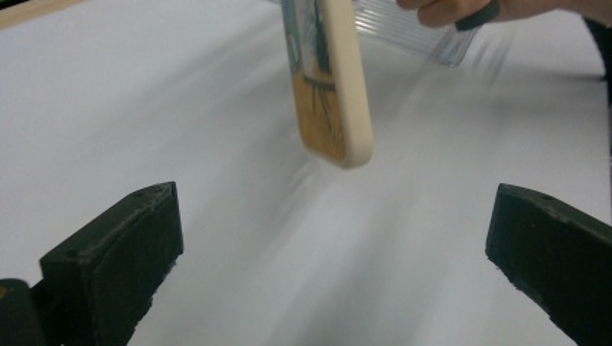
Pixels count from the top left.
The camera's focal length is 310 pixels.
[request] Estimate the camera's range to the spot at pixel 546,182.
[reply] About 21.4 cm from the camera.
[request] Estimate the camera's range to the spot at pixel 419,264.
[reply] About 17.2 cm from the camera.
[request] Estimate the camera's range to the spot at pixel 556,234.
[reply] About 7.0 cm from the camera.
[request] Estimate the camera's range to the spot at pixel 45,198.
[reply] About 18.4 cm from the camera.
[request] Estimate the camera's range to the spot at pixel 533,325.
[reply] About 15.6 cm from the camera.
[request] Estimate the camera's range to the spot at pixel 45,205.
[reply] About 18.1 cm from the camera.
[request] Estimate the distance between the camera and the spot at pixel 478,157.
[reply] It's roughly 22.4 cm from the lens.
